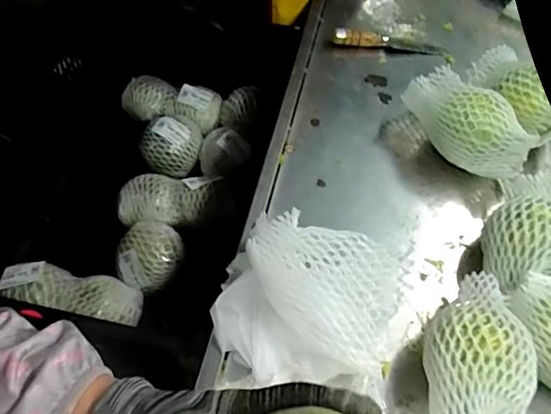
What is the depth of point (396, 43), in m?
0.844
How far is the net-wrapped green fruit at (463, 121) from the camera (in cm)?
71.1
